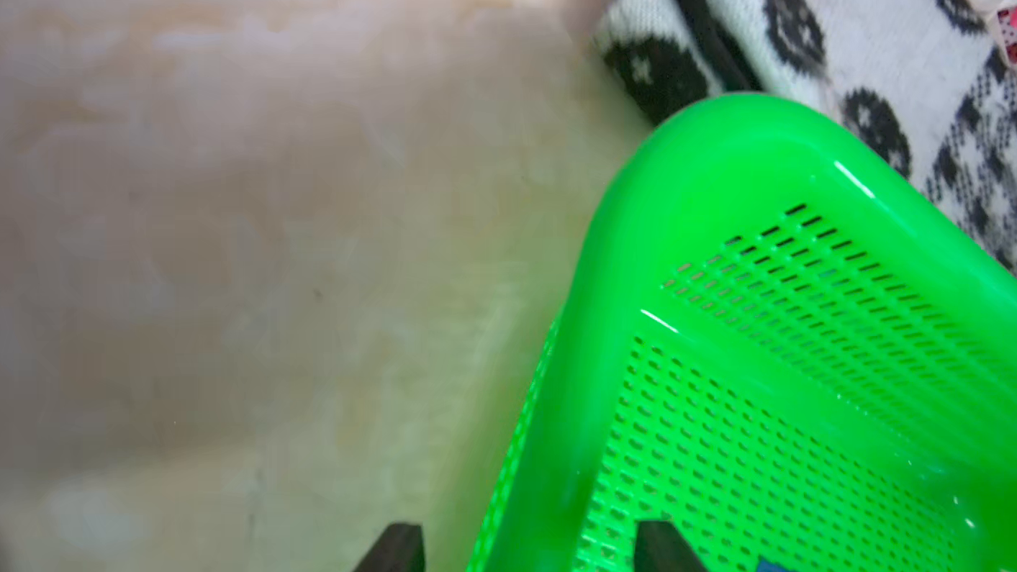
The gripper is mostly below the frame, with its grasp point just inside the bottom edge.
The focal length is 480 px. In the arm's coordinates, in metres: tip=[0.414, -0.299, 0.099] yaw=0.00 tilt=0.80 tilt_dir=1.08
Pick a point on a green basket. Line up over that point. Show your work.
Green basket: pixel (805, 384)
Going straight down, the gripper lands at: (526, 546)
Error right in the picture ≈ 0.166 m
Error up in the picture ≈ 0.030 m
Picture right, in the arm's axes = (cos(yaw), sin(yaw)) = (cos(0.00), sin(0.00)) = (1.000, 0.000)
Picture up, in the arm's axes = (-sin(yaw), cos(yaw)) = (0.000, 1.000)
Move = error right × picture right + error up × picture up = 0.166 × (1.000, 0.000) + 0.030 × (0.000, 1.000) = (0.166, 0.030) m
Goal = tip + move = (0.414, -0.299) + (0.166, 0.030) = (0.580, -0.269) m
Distance to move = √(0.166² + 0.030²) = 0.169 m
Lined up before moving (within 0.02 m)? 0.169 ≥ 0.02, so no
